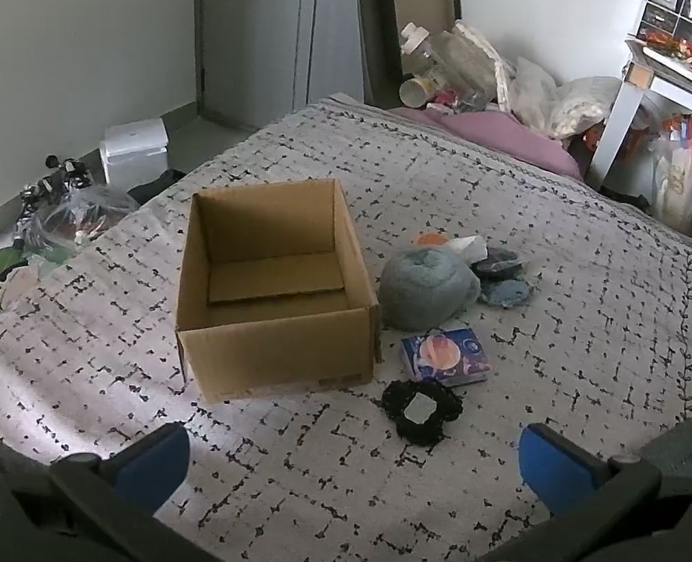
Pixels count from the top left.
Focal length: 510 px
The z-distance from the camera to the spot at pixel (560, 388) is 45.3 centimetres.
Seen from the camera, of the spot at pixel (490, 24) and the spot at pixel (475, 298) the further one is the spot at pixel (490, 24).
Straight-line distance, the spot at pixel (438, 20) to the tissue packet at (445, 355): 99.6 centimetres.
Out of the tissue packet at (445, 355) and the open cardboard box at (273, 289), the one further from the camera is the open cardboard box.
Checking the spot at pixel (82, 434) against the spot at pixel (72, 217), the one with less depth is the spot at pixel (82, 434).
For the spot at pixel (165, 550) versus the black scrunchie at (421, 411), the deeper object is the black scrunchie at (421, 411).
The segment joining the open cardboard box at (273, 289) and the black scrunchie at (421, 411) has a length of 21.3 centimetres.
